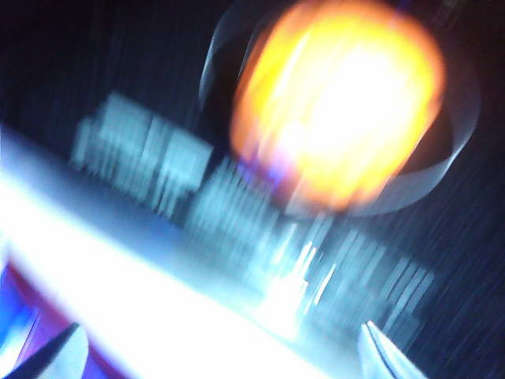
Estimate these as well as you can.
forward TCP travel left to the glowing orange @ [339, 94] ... 6.5 centimeters
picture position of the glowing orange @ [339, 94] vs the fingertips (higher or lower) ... higher
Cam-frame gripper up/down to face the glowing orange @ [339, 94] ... up
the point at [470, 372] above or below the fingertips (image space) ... below
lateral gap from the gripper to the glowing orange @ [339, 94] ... 3.7 centimeters right
